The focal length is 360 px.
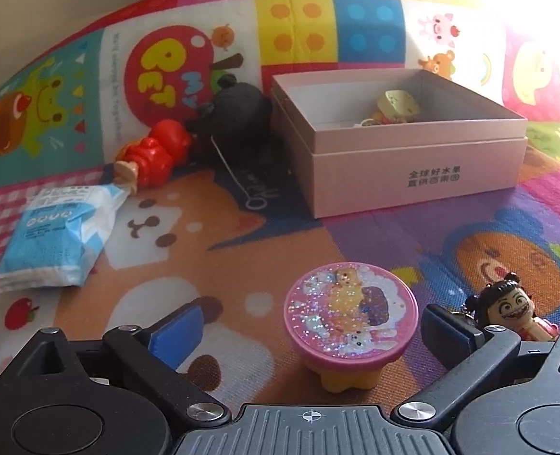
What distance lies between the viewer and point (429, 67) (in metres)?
0.442

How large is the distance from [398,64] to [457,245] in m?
0.312

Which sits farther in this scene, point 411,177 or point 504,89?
point 504,89

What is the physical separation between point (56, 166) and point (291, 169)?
283 mm

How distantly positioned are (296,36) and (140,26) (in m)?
0.196

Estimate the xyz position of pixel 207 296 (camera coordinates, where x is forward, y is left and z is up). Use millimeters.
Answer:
(212, 44, -41)

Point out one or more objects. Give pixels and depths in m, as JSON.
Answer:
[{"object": "doll", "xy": [513, 307], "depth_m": 0.149}, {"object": "blue-white tissue pack", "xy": [54, 235], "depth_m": 0.204}, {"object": "black plush", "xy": [237, 112], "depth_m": 0.319}, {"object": "open pink box", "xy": [405, 139], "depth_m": 0.238}, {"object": "pink glitter-topped round toy", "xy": [351, 317], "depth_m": 0.137}, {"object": "red figurine", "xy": [150, 155], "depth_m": 0.306}]

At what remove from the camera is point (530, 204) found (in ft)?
0.848

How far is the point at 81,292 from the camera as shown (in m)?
0.219

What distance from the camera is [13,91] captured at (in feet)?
1.174

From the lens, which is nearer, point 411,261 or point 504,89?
point 411,261

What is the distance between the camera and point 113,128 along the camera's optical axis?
0.379 meters

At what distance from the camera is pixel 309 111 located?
40.8 cm

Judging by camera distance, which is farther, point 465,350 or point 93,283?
point 93,283

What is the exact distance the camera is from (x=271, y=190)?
30.5cm

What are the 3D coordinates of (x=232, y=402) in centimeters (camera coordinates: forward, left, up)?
(15.3, 2.3, -8.2)

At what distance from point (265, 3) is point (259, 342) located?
393mm

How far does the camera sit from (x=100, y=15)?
83.3cm
